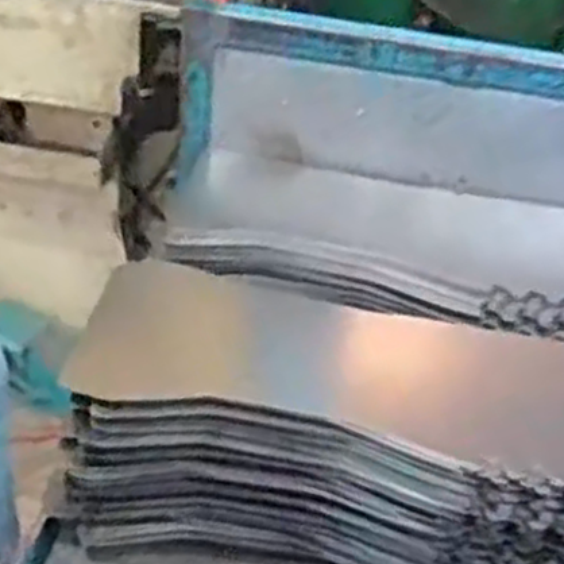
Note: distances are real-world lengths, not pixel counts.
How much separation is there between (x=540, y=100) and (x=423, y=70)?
13.7 centimetres

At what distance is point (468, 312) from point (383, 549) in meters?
0.277

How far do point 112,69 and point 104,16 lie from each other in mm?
67

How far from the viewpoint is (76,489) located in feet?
3.071

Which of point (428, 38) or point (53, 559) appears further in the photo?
point (428, 38)

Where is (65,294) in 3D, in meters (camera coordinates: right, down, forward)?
(-0.350, 0.022, 1.673)

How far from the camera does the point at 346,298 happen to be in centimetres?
112.1

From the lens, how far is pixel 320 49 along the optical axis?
46.39 inches

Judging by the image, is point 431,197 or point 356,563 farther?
point 431,197

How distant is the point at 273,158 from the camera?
1250 mm

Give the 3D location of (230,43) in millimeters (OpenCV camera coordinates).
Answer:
(-59, -270, 1204)

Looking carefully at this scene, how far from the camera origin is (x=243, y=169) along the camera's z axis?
1.264 metres

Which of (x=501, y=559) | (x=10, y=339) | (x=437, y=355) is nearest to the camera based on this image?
(x=501, y=559)

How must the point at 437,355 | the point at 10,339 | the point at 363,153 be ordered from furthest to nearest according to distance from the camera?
the point at 10,339 > the point at 363,153 > the point at 437,355

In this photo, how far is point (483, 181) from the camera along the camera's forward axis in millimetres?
1234

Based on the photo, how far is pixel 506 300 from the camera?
1066 millimetres

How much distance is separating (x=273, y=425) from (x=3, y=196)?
832 millimetres

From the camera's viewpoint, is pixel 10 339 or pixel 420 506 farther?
pixel 10 339

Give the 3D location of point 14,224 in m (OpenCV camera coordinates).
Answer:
(-0.415, -0.087, 1.614)

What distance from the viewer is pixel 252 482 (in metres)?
0.934

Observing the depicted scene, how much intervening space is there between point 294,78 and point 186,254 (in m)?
0.252

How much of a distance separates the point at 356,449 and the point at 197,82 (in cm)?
52.8

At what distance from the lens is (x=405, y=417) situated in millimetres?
1145
